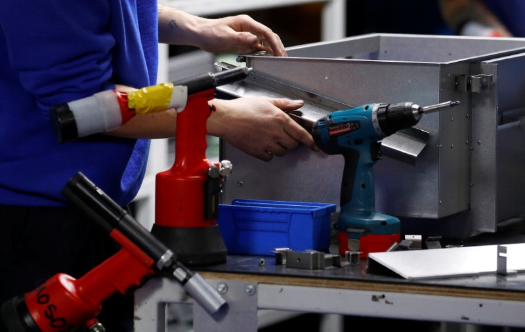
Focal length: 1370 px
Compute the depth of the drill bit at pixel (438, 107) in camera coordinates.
2.12 m
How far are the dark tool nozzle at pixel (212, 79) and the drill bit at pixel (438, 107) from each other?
0.36 m
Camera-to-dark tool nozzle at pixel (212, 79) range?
2.03 m
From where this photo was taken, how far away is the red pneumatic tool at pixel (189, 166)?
2.05 m
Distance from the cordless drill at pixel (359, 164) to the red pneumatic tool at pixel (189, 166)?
0.29 m
